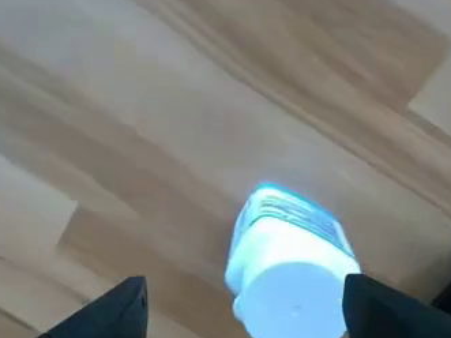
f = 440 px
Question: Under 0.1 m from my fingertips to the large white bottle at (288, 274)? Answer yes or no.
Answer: yes

